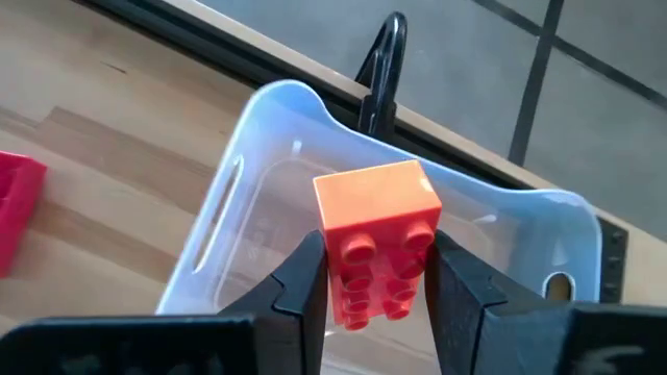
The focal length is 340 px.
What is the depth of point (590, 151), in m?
1.536
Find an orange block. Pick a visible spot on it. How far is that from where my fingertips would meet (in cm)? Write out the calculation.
Where the fingertips would meet: pixel (373, 246), depth ≈ 10.9 cm
Orange block: pixel (380, 206), depth ≈ 8.6 cm
Forward = object depth - fingertip depth = 8.6 - 10.9 = -2.3 cm
Right of the fingertips ≈ 0.0 cm
Down from the fingertips ≈ -1.4 cm
Total distance = √(forward² + right² + down²) = √((-2.3)² + 0.0² + (-1.4)²) = 2.7 cm
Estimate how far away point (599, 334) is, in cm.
3.8
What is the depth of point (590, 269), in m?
0.186
